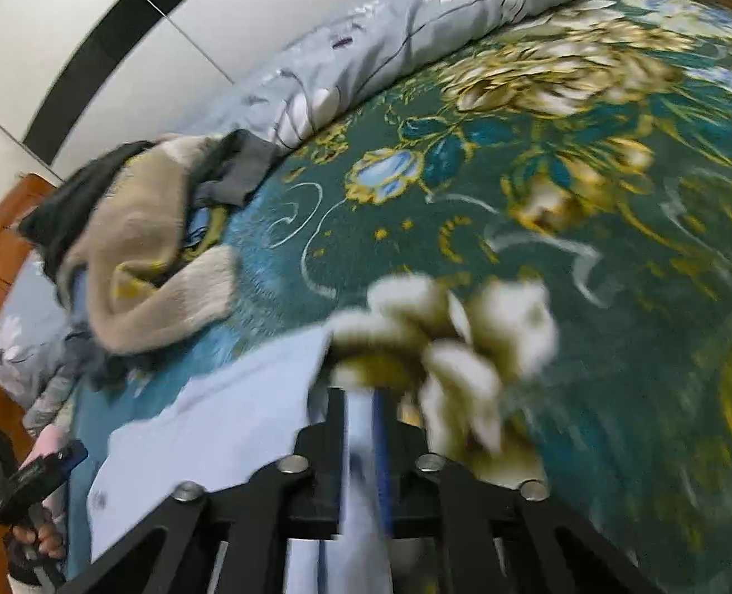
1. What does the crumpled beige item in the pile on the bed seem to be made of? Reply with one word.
Fabric
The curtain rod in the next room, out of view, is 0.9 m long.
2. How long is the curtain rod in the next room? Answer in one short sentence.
The curtain rod is 0.9 m long.
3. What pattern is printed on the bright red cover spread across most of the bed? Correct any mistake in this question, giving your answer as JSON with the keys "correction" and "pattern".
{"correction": "The cover is green, not bright red.", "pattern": "flowers"}
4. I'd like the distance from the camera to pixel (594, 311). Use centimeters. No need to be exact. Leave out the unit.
12
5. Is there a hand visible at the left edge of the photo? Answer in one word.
Yes
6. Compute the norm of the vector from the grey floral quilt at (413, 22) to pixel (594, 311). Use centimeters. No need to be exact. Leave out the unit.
40
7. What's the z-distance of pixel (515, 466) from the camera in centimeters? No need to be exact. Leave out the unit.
11
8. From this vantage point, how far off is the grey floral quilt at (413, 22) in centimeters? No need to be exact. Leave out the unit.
32
